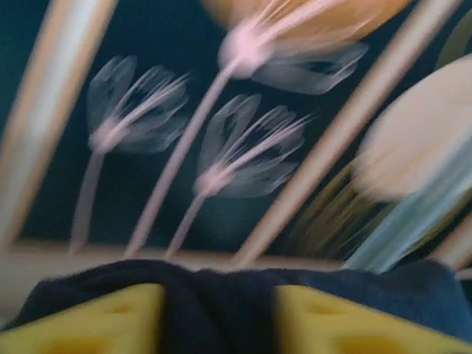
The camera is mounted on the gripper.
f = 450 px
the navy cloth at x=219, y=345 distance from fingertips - 0.8 centimetres
